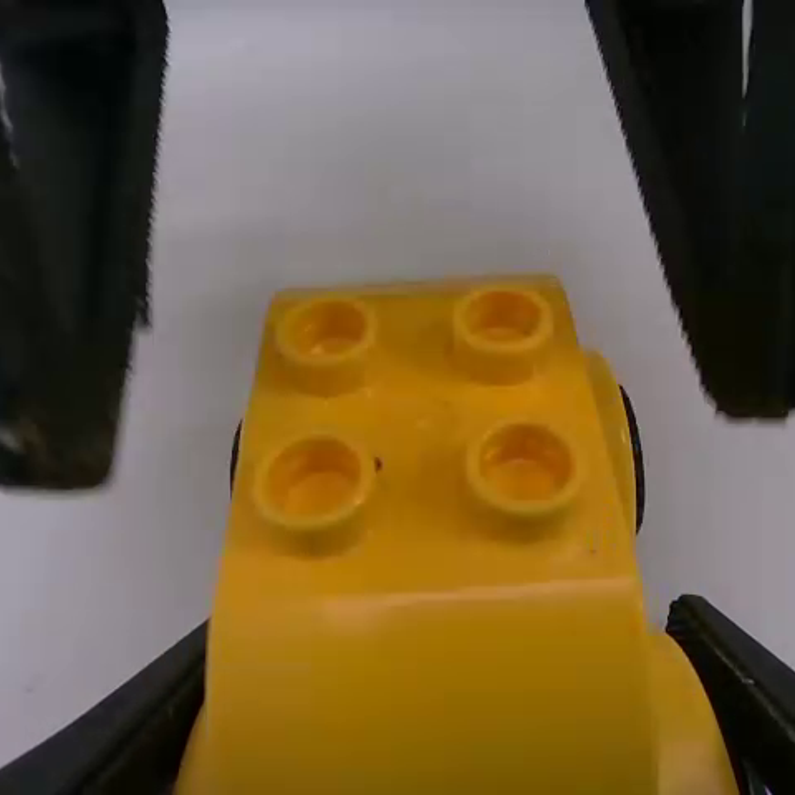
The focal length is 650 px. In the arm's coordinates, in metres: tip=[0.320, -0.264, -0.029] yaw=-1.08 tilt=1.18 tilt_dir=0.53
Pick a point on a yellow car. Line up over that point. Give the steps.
Yellow car: at (436, 688)
Where the gripper would land: (461, 638)
Offset right in the image ≈ 0.002 m
Offset up in the image ≈ -0.019 m
Image right, in the arm's axes = (cos(yaw), sin(yaw)) = (cos(-1.08), sin(-1.08)) = (0.471, -0.882)
Image up, in the arm's axes = (-sin(yaw), cos(yaw)) = (0.882, 0.471)
Move = offset right × image right + offset up × image up = 0.002 × (0.471, -0.882) + (-0.019) × (0.882, 0.471) = (-0.016, -0.011) m
Goal = tip + move = (0.320, -0.264) + (-0.016, -0.011) = (0.304, -0.275) m
Length of the move = √((-0.016)² + (-0.011)²) = 0.019 m
Lined up to begin with (within 0.02 m)? 0.019 < 0.02, so yes
